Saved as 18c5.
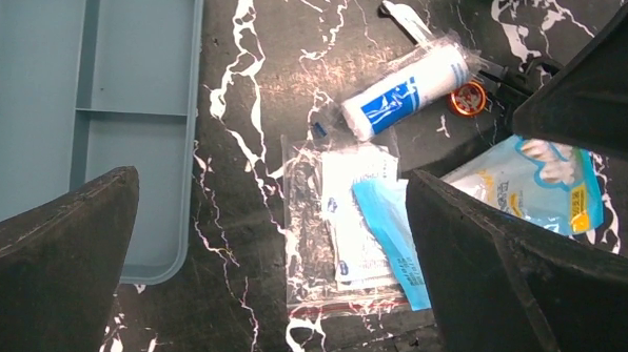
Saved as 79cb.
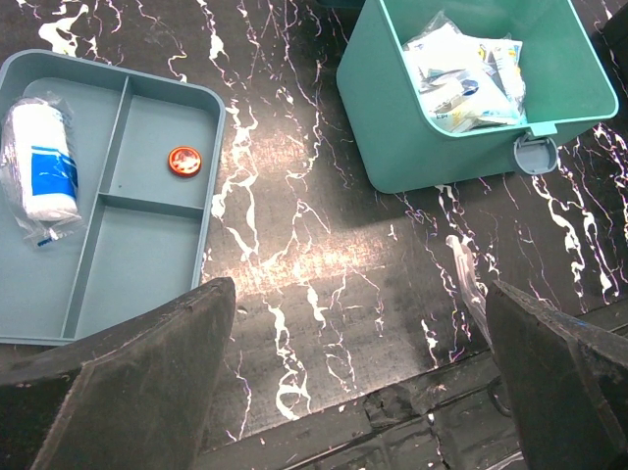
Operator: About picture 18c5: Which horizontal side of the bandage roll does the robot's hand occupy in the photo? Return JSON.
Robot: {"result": "left"}
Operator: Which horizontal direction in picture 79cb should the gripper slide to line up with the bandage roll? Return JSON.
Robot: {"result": "left"}
